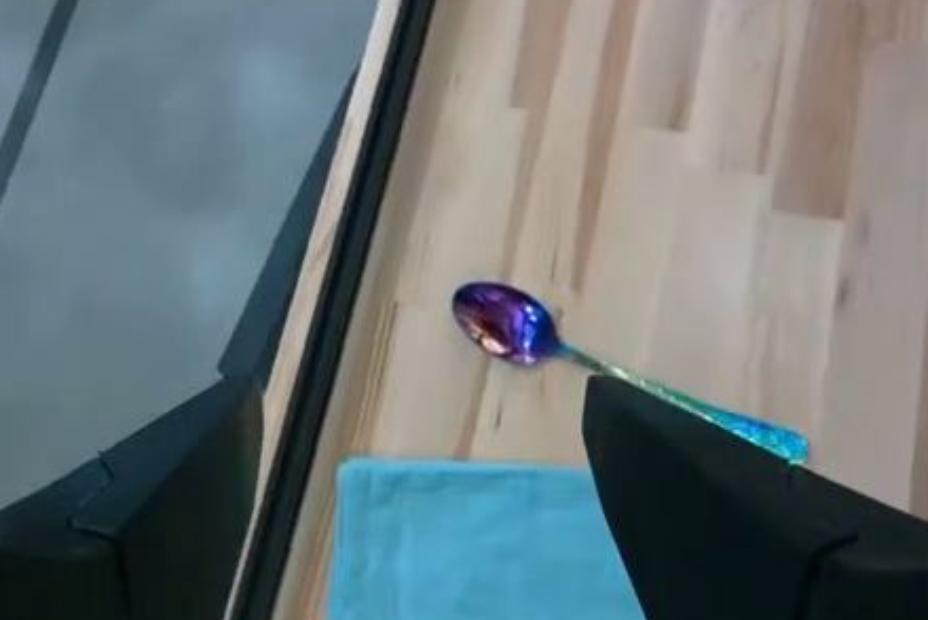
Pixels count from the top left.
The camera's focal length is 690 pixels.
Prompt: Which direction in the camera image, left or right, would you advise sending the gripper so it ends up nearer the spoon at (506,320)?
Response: right

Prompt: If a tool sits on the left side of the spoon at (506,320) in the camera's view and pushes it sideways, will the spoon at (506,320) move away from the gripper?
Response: yes

